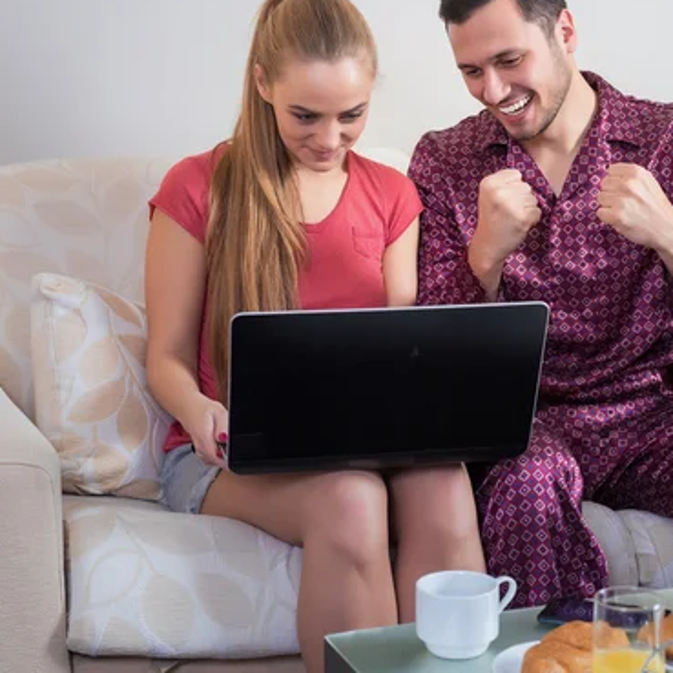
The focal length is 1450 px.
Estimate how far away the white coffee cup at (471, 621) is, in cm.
134.4
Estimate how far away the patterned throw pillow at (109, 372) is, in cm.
191.6
